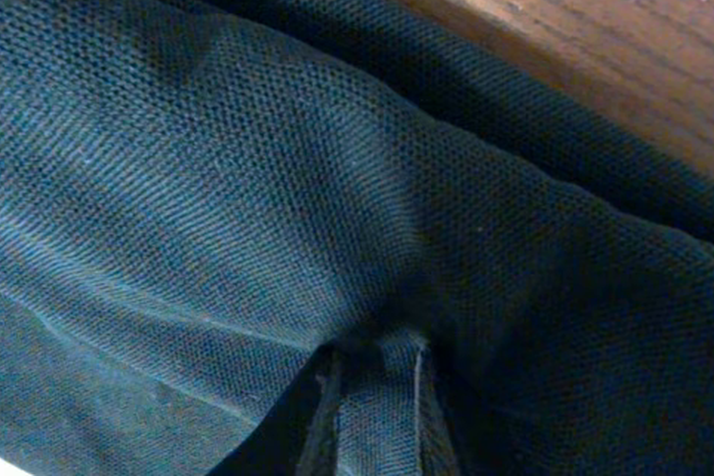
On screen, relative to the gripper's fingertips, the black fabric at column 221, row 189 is higher.
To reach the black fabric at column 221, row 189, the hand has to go left.
